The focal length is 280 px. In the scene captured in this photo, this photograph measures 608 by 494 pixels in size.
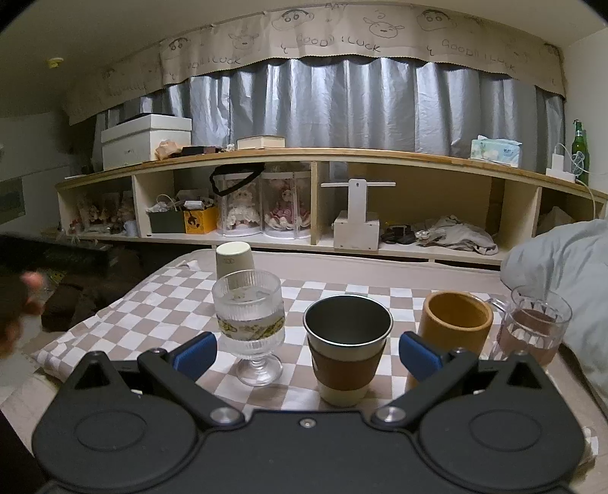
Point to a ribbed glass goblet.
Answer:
(251, 323)

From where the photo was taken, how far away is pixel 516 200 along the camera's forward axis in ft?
2.55

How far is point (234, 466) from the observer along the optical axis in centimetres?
4.0

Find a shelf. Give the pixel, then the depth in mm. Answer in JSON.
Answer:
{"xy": [315, 236], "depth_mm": 847}

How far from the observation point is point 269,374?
0.33m

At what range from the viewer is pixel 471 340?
212 millimetres

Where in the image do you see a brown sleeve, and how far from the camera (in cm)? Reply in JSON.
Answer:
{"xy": [347, 374], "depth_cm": 24.9}

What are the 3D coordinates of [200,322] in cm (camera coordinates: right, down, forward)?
(-17.8, 9.6, 42.7)

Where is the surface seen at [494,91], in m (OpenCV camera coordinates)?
(0.735, -0.684, 0.795)

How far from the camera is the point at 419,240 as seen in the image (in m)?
0.84

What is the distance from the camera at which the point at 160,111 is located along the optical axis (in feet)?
3.65

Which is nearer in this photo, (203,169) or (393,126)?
(393,126)

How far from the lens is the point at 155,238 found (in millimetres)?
968

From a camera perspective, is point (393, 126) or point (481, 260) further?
point (393, 126)

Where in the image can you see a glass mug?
(532,327)

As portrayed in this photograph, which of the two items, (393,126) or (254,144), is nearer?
(254,144)

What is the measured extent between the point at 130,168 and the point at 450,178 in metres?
1.19

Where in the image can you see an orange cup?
(454,321)

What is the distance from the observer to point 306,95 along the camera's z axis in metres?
0.98

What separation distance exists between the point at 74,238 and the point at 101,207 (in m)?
0.25

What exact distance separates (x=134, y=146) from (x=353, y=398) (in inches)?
42.42

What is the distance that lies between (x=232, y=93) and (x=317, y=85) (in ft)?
1.26

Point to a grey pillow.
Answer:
(562, 266)
